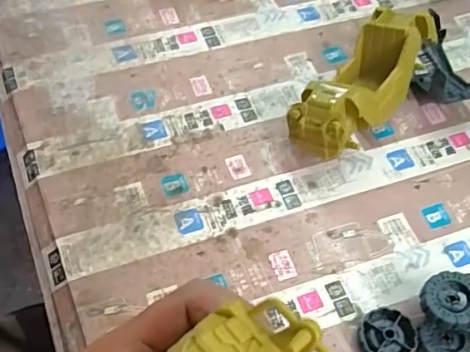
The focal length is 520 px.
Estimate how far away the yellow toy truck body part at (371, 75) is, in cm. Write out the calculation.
Edge pixels: (431, 12), (304, 150)
Actual size: about 15.8 cm
Apparent size = sqrt((431 - 304)^2 + (150 - 12)^2) = 188 px
Depth = focal length * actual size / apparent size = 520 * 15.8 / 188 = 43.7 cm
